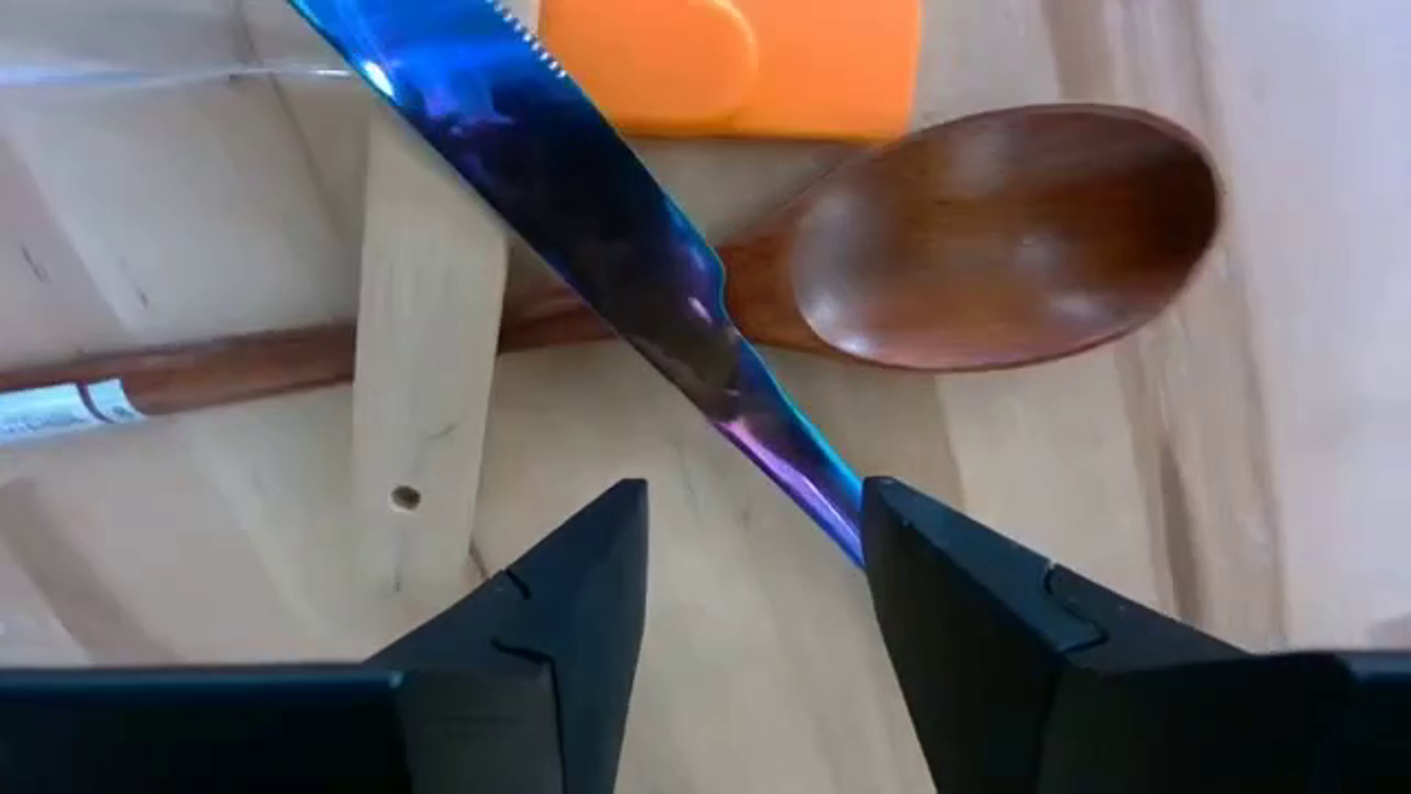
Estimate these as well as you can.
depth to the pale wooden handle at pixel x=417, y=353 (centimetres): 12.2
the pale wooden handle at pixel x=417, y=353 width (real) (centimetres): 2.4
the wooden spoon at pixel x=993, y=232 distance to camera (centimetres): 11.1
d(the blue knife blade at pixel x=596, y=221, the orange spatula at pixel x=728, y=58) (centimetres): 3.1
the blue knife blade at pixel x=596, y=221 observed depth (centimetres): 10.9
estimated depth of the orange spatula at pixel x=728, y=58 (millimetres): 107
